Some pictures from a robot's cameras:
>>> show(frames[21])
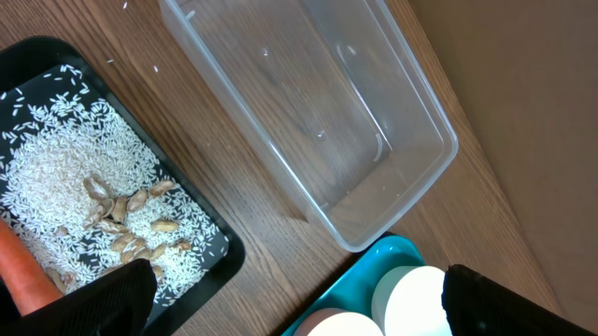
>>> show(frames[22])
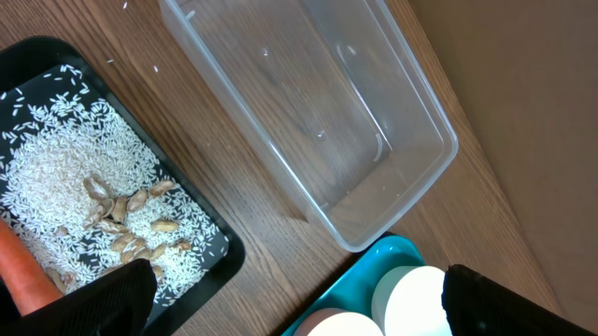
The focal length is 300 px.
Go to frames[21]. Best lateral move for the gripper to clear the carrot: right.
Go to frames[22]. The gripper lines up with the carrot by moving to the left.
